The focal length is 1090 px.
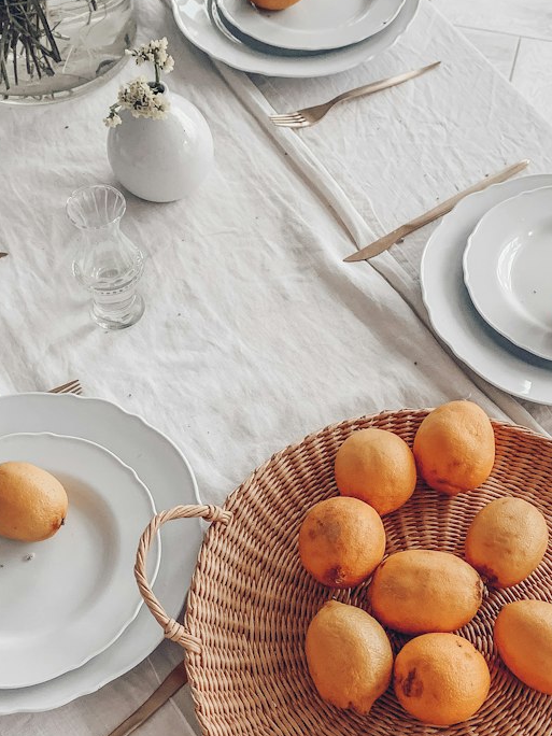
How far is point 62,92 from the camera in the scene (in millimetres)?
1099

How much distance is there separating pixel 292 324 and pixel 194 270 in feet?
0.35

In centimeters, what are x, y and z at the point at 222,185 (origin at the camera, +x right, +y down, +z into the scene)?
(-5, -17, 103)

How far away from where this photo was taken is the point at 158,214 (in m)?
1.01

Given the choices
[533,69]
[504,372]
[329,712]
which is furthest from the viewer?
[533,69]

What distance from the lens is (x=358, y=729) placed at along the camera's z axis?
671mm

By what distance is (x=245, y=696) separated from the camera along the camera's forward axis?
2.23 feet

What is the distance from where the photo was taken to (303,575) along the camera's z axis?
2.44ft

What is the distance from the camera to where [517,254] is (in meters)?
0.93

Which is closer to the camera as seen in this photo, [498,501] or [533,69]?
[498,501]

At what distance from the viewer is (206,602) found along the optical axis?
2.33 feet

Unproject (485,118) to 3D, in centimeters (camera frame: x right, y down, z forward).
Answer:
(20, -24, 107)

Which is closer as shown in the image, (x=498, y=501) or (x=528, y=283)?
(x=498, y=501)

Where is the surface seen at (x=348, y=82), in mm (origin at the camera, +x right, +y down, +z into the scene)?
(73, -286, 1114)

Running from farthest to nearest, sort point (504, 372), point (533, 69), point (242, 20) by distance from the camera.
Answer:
point (533, 69), point (242, 20), point (504, 372)

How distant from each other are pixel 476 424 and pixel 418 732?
21cm

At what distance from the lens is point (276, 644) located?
0.71 meters

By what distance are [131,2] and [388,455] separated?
0.62 m

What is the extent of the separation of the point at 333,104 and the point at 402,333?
292 mm

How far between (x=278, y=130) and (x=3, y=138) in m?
0.27

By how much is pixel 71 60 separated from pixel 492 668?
722 mm

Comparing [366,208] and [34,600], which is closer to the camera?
[34,600]

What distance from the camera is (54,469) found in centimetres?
80
